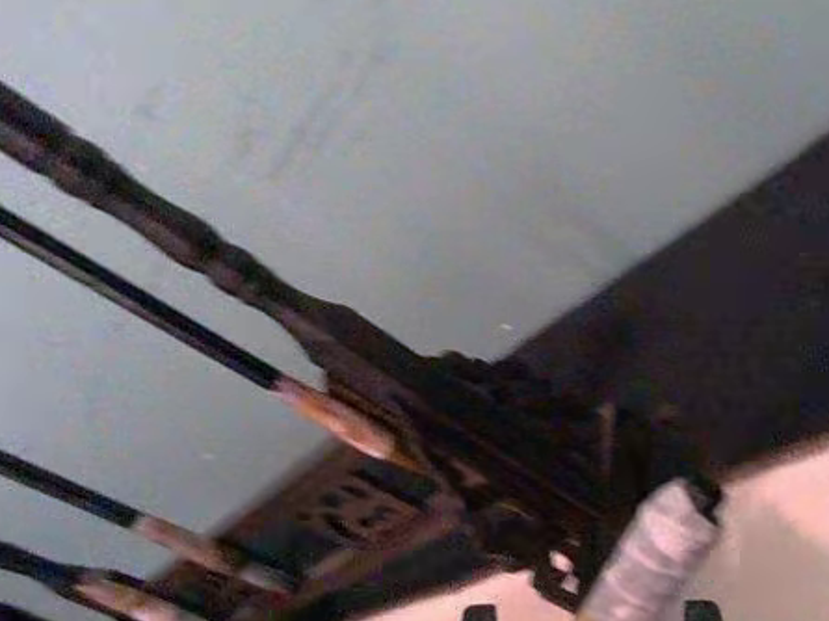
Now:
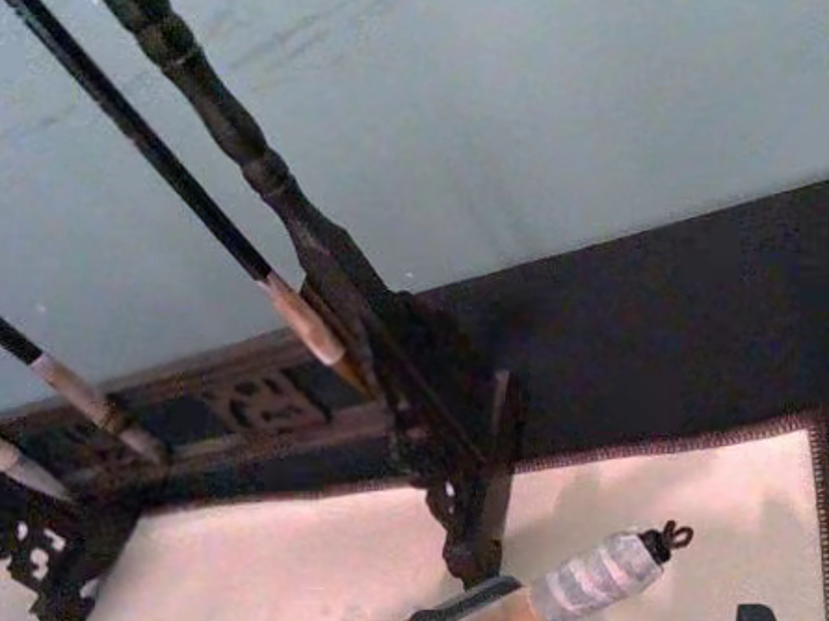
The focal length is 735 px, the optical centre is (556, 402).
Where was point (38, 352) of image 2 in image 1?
[135, 514]
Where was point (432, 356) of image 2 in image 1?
[501, 414]
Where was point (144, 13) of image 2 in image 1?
[47, 150]
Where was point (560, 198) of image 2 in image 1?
[631, 192]
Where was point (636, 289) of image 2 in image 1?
[741, 264]
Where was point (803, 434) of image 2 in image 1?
out of view
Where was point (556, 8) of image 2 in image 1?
out of view
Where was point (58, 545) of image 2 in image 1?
out of view
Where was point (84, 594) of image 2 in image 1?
out of view
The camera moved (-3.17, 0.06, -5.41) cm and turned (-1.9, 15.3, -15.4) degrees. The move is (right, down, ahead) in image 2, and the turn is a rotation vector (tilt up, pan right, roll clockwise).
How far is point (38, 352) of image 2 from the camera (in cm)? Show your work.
Match in image 1: (135, 514)
Lens distortion: small
Without the rotation = (135, 514) rotated by (1.9, -15.3, 15.4) degrees = (-194, 340)
Disparity in x = -194 − 38 = -232 px
Pixels from centre = -194 − 556 = -750 px
Depth = (focal length × move right − pixels from centre × move ahead) ÷ disparity = (735 × (-3.17) − (-750) × (-5.41)) ÷ (-232) = (-2329.95 − 4057.5) ÷ (-232) = -6387.45 ÷ (-232) = 27.5 cm
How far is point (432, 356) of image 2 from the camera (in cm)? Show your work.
Match in image 1: (501, 414)
Lens distortion: small
Without the rotation = (501, 414) rotated by (1.9, -15.3, 15.4) degrees = (299, 346)
Disparity in x = 299 − 432 = -133 px
Pixels from centre = 299 − 556 = -257 px
Depth = (focal length × move right − pixels from centre × move ahead) ÷ disparity = (735 × (-3.17) − (-257) × (-5.41)) ÷ (-133) = (-2329.95 − 1390.37) ÷ (-133) = -3720.32 ÷ (-133) = 28.0 cm
